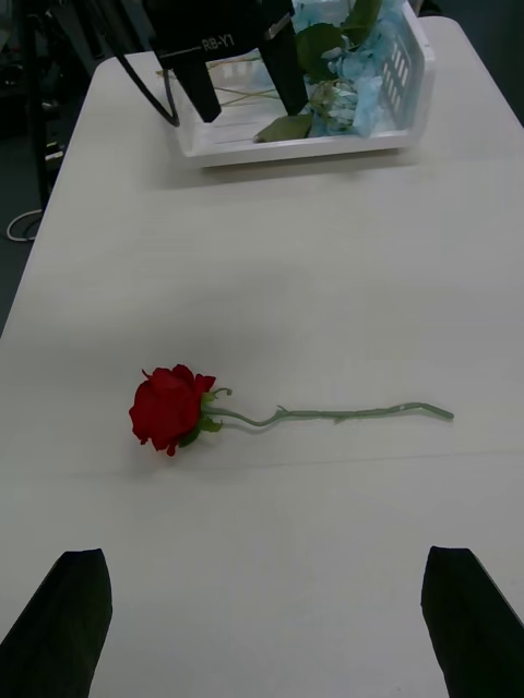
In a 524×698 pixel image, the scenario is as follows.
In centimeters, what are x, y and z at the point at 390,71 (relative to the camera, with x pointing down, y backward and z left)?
(-44.0, -66.8, -21.1)

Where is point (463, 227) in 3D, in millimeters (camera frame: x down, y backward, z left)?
(-157, -542, -263)

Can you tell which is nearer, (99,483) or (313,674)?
(313,674)

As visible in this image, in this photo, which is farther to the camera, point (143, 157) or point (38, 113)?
point (38, 113)

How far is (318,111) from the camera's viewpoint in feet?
2.005

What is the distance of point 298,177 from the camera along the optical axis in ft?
2.054

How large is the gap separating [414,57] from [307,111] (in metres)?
0.157

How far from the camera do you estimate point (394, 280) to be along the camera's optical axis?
1.665ft

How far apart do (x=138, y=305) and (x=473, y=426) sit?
1.288 feet

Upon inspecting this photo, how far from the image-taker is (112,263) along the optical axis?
0.571m

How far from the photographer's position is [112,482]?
1.350 feet

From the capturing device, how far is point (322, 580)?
1.147 ft

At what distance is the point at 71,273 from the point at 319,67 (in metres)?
0.463

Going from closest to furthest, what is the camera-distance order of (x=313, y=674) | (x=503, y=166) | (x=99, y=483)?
(x=313, y=674), (x=99, y=483), (x=503, y=166)

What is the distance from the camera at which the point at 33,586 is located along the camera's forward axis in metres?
0.370

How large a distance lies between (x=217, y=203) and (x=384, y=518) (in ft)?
1.516

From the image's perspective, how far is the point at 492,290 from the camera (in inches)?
19.13

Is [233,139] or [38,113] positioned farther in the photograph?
[38,113]

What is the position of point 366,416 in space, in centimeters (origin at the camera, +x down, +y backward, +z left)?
(6.5, -42.2, -10.8)

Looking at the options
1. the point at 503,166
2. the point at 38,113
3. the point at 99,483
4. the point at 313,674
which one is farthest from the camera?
the point at 38,113

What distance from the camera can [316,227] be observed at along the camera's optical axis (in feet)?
1.861

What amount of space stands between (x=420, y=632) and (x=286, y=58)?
1.496ft

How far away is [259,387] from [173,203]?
0.331 metres
